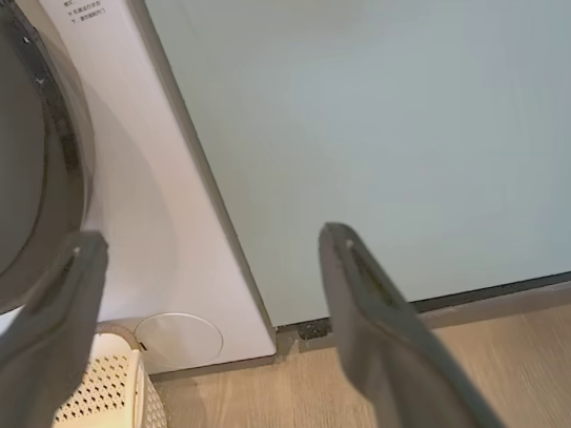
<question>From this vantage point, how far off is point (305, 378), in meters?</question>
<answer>about 0.680 m</answer>
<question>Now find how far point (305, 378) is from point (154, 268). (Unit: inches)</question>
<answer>about 9.9 in</answer>
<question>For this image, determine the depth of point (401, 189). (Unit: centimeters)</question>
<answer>about 51.7 cm</answer>
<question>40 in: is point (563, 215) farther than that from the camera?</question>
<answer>no</answer>
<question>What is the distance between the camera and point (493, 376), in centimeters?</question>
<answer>about 63.8 cm</answer>
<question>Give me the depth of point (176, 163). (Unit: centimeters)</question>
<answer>about 47.4 cm</answer>
